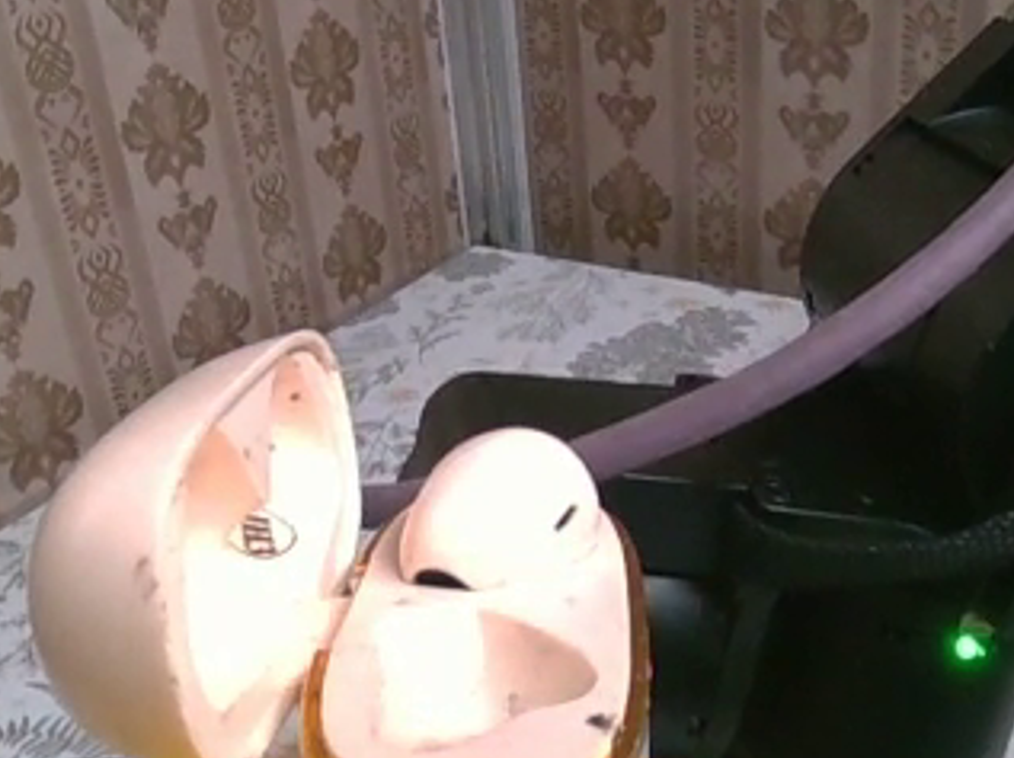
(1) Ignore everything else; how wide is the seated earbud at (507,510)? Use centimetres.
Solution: 1.6 cm.
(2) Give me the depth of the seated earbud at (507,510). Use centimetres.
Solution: 9.6 cm.
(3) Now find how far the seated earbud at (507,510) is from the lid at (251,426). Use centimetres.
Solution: 2.1 cm.
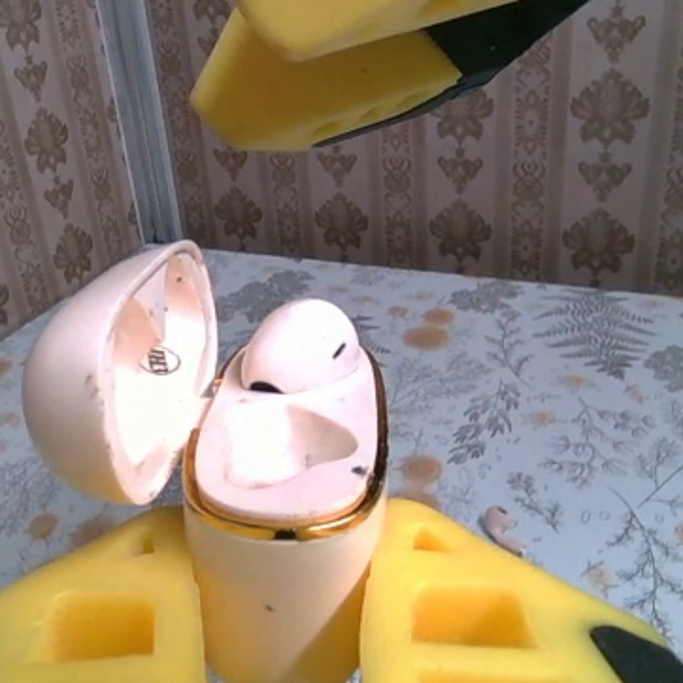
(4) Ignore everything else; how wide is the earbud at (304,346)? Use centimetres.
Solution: 1.6 cm.
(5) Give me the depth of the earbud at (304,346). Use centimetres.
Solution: 9.6 cm.
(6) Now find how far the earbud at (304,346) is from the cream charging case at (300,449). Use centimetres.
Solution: 1.6 cm.
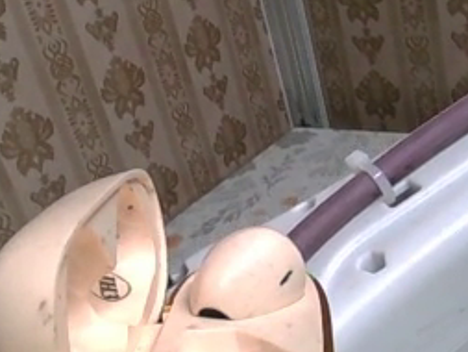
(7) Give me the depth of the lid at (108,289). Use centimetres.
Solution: 10.0 cm.
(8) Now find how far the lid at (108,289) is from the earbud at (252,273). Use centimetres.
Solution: 2.0 cm.
